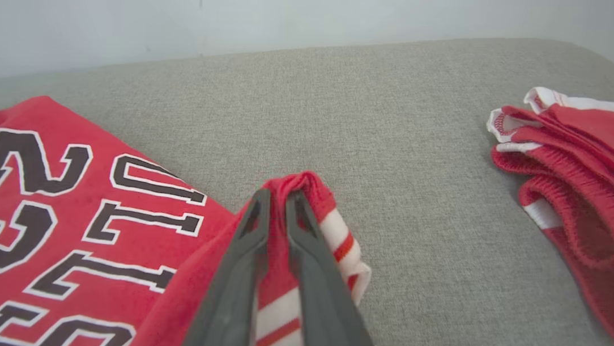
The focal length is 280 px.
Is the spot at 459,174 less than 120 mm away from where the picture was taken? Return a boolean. False
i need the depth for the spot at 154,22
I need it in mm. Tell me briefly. The spot at 154,22 sits 426 mm from the camera.
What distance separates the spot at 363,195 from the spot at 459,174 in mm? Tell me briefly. Between the spot at 363,195 and the spot at 459,174, the distance is 68 mm.
